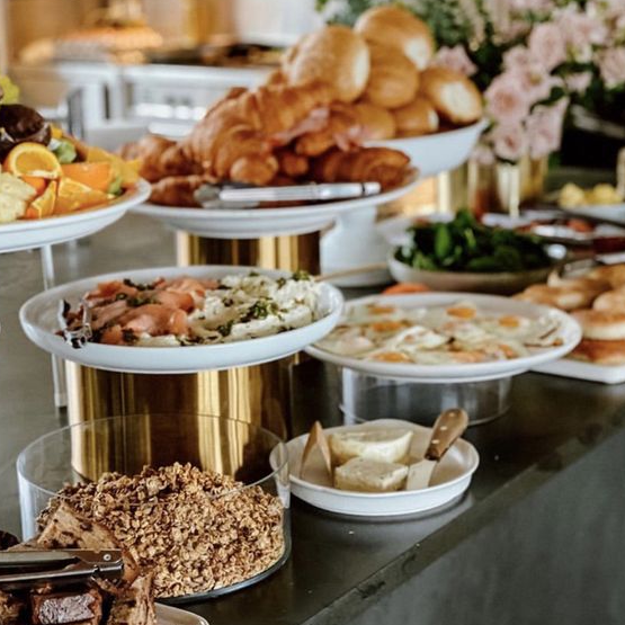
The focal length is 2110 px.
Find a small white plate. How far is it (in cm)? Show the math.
Pixel: (170, 357)
Edge pixels: (21, 321), (332, 326)
Size in pixels = sqrt((332 - 21)^2 + (326 - 321)^2) = 311 px
Actual size: about 28.6 cm
Distance = focal length * actual size / size in pixels = 2110 * 28.6 / 311 = 194.0 cm
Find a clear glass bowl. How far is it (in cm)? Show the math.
Pixel: (184, 524)
Edge pixels: (24, 449), (289, 530)
Size in pixels = sqrt((289 - 24)^2 + (530 - 449)^2) = 277 px
Actual size: about 23.8 cm
Distance = focal length * actual size / size in pixels = 2110 * 23.8 / 277 = 181.3 cm
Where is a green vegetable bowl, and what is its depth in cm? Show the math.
Pixel: (472, 258)
Edge pixels: (391, 256), (560, 260)
Size in pixels = sqrt((560 - 391)^2 + (260 - 256)^2) = 169 px
Actual size: about 21.0 cm
Distance = focal length * actual size / size in pixels = 2110 * 21.0 / 169 = 262.2 cm
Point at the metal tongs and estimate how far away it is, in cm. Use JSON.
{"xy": [0, 567], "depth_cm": 160.8}
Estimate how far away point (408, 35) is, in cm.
282.0
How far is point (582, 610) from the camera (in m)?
2.453
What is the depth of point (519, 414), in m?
2.236
